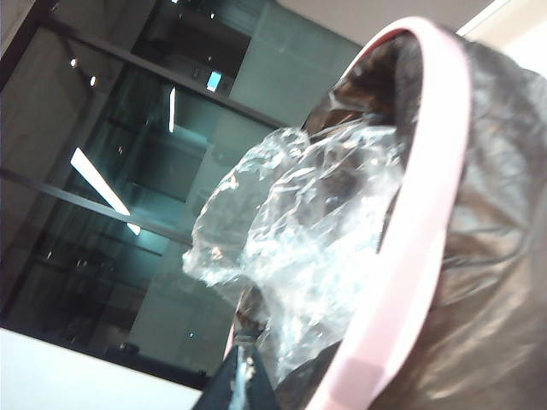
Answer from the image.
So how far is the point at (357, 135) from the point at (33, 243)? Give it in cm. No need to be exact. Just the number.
340

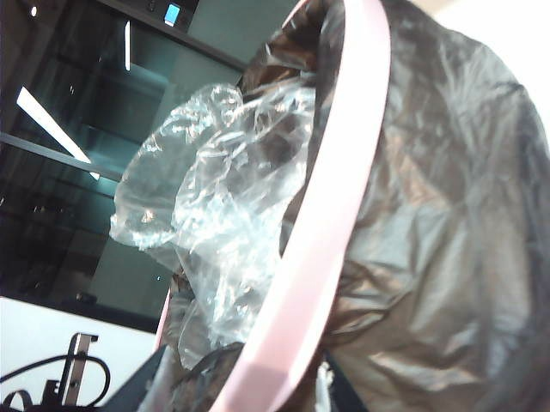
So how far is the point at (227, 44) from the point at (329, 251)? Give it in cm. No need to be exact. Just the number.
301

